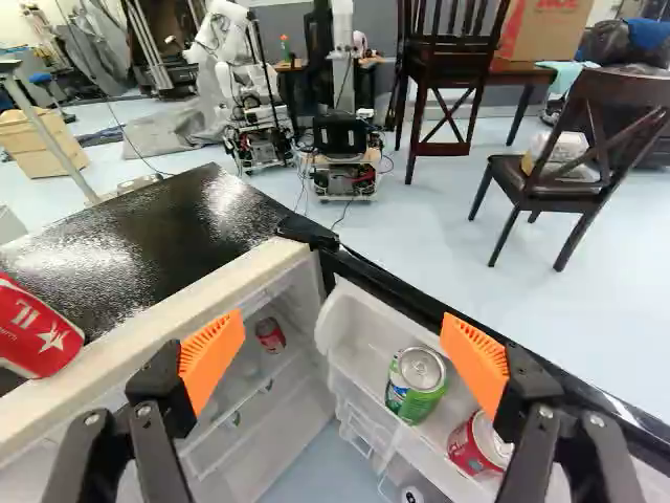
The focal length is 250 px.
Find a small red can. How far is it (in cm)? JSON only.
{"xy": [269, 335], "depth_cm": 60.8}
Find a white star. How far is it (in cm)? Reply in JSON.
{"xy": [58, 339], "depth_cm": 24.4}
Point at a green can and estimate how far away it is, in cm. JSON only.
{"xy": [416, 386], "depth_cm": 26.6}
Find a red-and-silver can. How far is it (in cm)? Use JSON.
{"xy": [481, 444], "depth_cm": 24.4}
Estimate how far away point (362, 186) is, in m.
1.720
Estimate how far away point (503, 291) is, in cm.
124.1
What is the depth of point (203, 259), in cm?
34.2
